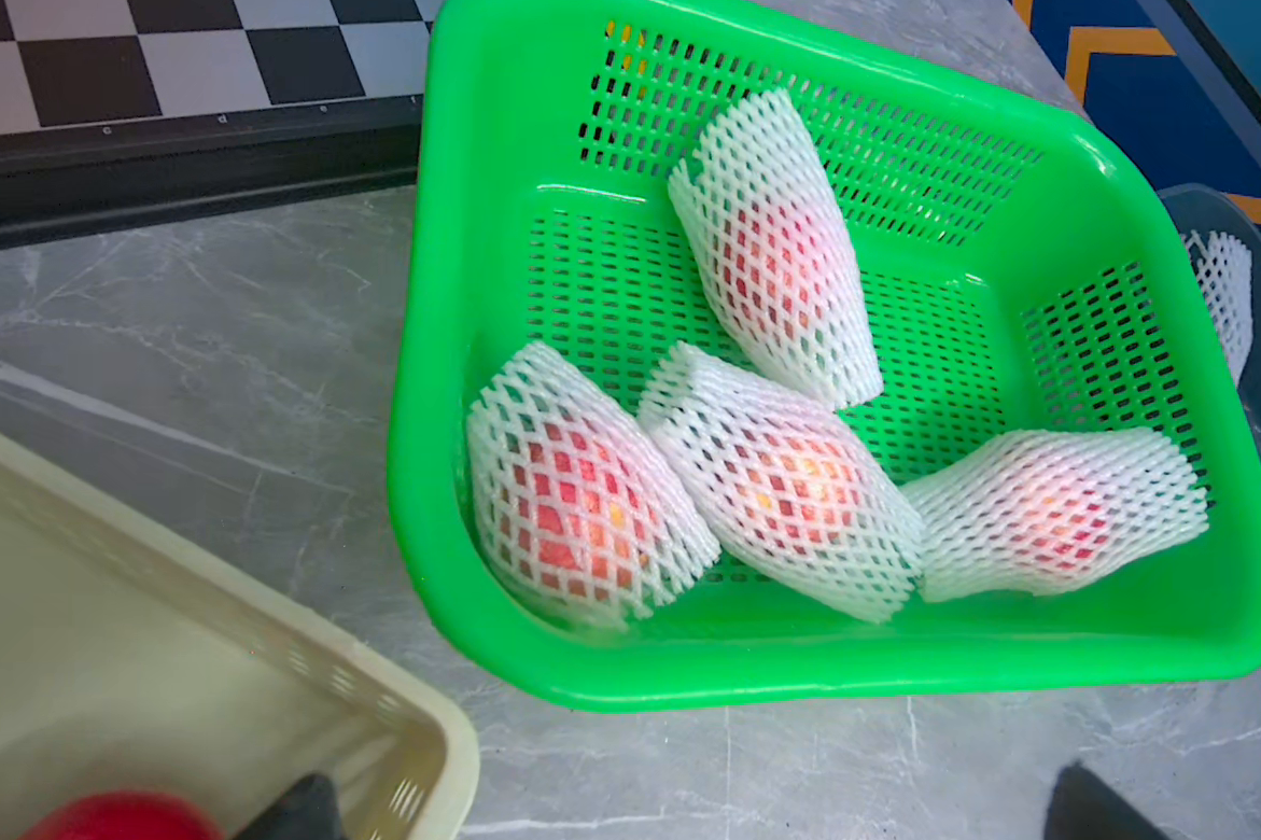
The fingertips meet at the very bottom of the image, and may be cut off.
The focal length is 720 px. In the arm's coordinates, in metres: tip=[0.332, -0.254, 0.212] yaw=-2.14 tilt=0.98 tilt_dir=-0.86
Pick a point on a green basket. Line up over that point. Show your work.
Green basket: at (807, 667)
Where the gripper would land: (489, 793)
Gap right in the image ~ 0.074 m
Gap up in the image ~ 0.031 m
Image right, in the arm's axes = (cos(yaw), sin(yaw)) = (cos(-2.14), sin(-2.14)) = (-0.539, -0.842)
Image up, in the arm's axes = (-sin(yaw), cos(yaw)) = (0.842, -0.539)
Move = gap right * image right + gap up * image up = 0.074 * (-0.539, -0.842) + 0.031 * (0.842, -0.539) = (-0.014, -0.079) m
New position = tip + move = (0.332, -0.254) + (-0.014, -0.079) = (0.318, -0.333) m
Distance to move = sqrt((-0.014)**2 + (-0.079)**2) = 0.080 m
Lined up before the move (within 0.02 m)? 0.080 >= 0.02, so no
